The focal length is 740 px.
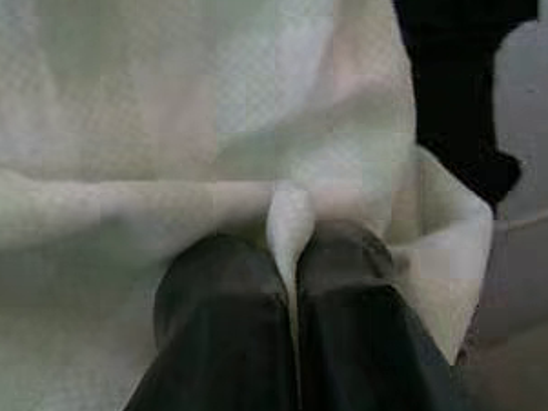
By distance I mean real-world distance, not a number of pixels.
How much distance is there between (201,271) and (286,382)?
0.019 meters

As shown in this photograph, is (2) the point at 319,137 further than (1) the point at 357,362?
Yes

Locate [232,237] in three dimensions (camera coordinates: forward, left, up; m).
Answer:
(0.086, 0.005, -0.004)

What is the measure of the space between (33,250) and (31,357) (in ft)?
0.047

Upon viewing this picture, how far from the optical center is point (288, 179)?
0.324 feet

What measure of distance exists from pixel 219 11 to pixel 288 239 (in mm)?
29

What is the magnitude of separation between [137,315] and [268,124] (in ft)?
0.097

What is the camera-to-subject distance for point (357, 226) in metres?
0.094

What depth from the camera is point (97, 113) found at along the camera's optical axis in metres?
0.086

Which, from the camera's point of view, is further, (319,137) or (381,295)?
(319,137)

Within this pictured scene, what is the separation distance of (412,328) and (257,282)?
1.6 cm

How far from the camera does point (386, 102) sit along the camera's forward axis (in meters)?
0.100

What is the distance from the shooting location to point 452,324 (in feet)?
0.345

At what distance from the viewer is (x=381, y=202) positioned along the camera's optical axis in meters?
0.101

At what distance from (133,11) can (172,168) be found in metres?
0.020

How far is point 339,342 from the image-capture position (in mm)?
68

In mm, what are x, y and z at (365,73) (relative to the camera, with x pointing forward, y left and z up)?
(97, -12, 17)

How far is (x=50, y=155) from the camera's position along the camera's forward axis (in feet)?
0.275

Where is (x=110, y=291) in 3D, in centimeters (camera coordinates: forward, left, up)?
(9.0, 2.0, -1.1)

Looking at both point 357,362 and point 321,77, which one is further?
point 321,77

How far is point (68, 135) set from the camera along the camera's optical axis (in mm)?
85
